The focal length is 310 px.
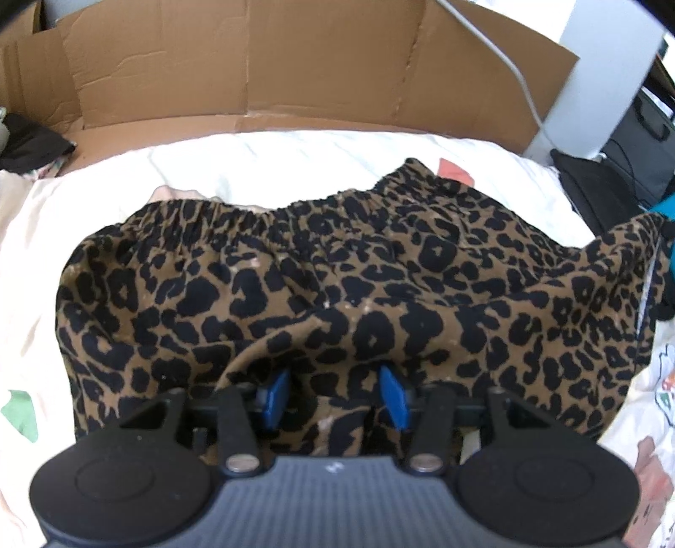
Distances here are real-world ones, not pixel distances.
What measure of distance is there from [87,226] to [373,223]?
27.8 cm

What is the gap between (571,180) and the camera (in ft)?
1.154

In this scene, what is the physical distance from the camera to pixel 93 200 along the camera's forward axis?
246 mm

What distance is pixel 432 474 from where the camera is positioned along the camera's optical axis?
0.179 feet

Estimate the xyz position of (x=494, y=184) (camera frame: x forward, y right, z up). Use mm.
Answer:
(330, 197, 135)

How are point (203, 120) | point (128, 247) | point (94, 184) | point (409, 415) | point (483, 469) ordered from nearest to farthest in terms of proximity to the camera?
point (483, 469), point (409, 415), point (128, 247), point (94, 184), point (203, 120)

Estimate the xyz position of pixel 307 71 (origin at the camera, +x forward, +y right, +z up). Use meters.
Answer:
(0.330, -0.036, 0.292)

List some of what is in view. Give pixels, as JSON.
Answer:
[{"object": "leopard-print garment", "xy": [337, 287]}]

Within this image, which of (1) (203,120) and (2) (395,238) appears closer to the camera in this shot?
(2) (395,238)

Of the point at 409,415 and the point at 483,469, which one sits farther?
the point at 409,415

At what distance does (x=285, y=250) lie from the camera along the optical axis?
206 millimetres

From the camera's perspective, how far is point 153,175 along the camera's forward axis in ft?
0.885

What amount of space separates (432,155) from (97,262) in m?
0.365

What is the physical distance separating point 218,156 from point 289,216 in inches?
5.74

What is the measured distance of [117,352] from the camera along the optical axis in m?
0.124

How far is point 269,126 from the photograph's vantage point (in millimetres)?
373

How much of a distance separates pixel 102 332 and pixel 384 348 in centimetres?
15.3

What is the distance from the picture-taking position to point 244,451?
6.1 centimetres
